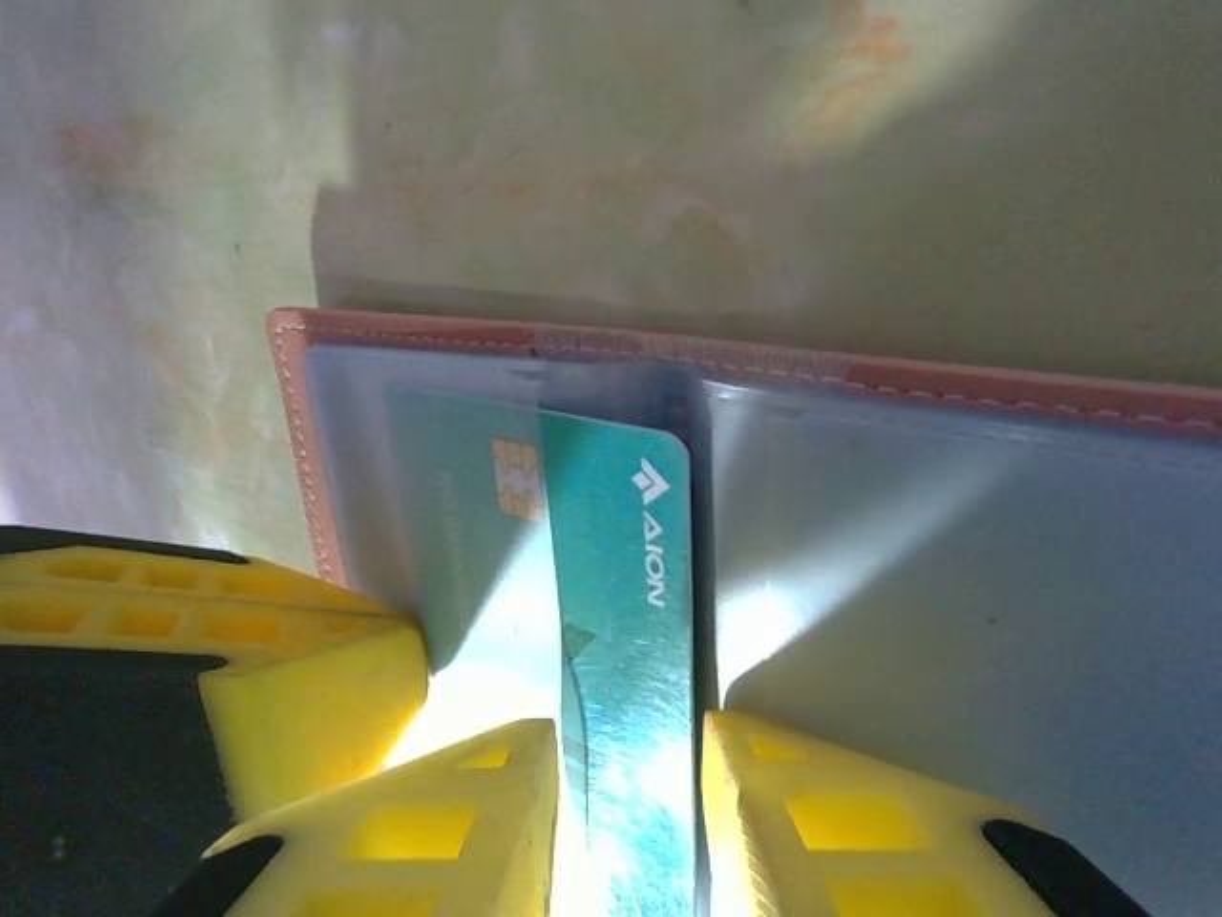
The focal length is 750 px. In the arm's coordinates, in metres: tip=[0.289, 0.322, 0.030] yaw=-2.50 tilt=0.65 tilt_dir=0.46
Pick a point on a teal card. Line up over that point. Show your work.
Teal card: pixel (621, 631)
Where the gripper would land: (660, 722)
Gap right in the image ~ -0.005 m
Gap up in the image ~ 0.013 m
Image right, in the arm's axes = (cos(yaw), sin(yaw)) = (cos(-2.50), sin(-2.50)) = (-0.801, -0.598)
Image up, in the arm's axes = (-sin(yaw), cos(yaw)) = (0.598, -0.801)
Move = gap right * image right + gap up * image up = -0.005 * (-0.801, -0.598) + 0.013 * (0.598, -0.801) = (0.012, -0.007) m
Target = tip + move = (0.289, 0.322) + (0.012, -0.007) = (0.301, 0.315) m
Length of the move = sqrt(0.012**2 + (-0.007)**2) = 0.014 m
Lined up before moving (within 0.02 m)? 0.014 < 0.02, so yes
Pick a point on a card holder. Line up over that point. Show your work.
Card holder: pixel (955, 574)
Where the gripper would land: (660, 722)
Gap right in the image ~ 0.032 m
Gap up in the image ~ 0.028 m
Image right, in the arm's axes = (cos(yaw), sin(yaw)) = (cos(-2.50), sin(-2.50)) = (-0.801, -0.598)
Image up, in the arm's axes = (-sin(yaw), cos(yaw)) = (0.598, -0.801)
Move = gap right * image right + gap up * image up = 0.032 * (-0.801, -0.598) + 0.028 * (0.598, -0.801) = (-0.009, -0.042) m
Target = tip + move = (0.289, 0.322) + (-0.009, -0.042) = (0.280, 0.280) m
Length of the move = sqrt((-0.009)**2 + (-0.042)**2) = 0.043 m
Lined up before moving (within 0.02 m)? 0.043 >= 0.02, so no
